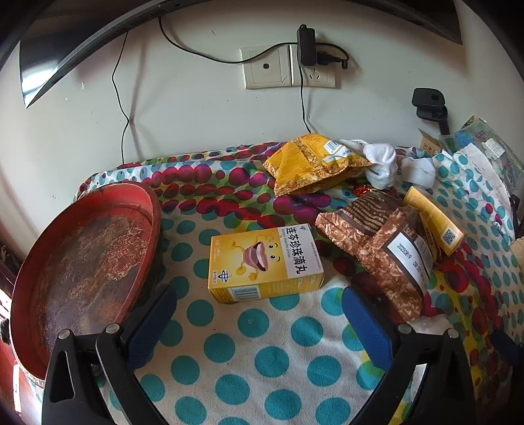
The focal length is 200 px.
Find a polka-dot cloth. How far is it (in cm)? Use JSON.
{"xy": [288, 359], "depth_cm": 12.0}
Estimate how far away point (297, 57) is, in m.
0.242
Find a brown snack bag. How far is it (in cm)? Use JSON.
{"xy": [379, 229], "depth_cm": 13.0}
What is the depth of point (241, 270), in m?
0.146
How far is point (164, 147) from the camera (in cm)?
38.4
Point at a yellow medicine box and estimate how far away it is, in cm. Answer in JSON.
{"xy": [264, 263], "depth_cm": 14.9}
